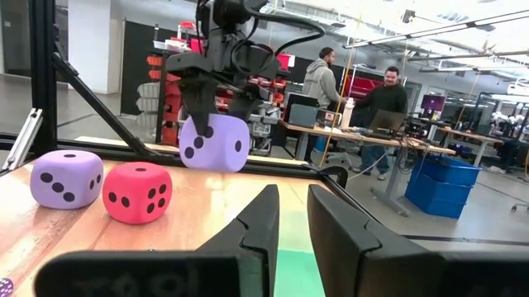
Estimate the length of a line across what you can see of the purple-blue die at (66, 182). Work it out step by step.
True span ≈ 9.8 cm
Edges: (66, 150), (66, 209)
Apparent span = 209 − 150 = 59 px
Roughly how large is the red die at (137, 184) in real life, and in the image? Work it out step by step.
True span ≈ 10.2 cm
Edges: (137, 162), (137, 223)
Apparent span = 223 − 162 = 61 px
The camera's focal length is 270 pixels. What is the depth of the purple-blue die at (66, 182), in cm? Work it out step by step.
Distance from the camera = focal length × true span ÷ apparent span = 270 × 9.8 ÷ 59 = 44.8 cm
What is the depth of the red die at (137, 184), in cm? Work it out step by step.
Distance from the camera = focal length × true span ÷ apparent span = 270 × 10.2 ÷ 61 = 45.1 cm
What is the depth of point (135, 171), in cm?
44.0
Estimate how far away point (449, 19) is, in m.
4.600
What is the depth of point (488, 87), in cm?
524.0
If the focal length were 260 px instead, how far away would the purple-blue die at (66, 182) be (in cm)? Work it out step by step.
Distance from the camera = focal length × true span ÷ apparent span = 260 × 9.8 ÷ 59 = 43.2 cm
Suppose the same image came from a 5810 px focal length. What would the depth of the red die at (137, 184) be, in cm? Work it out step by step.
Distance from the camera = focal length × true span ÷ apparent span = 5810 × 10.2 ÷ 61 = 971.5 cm
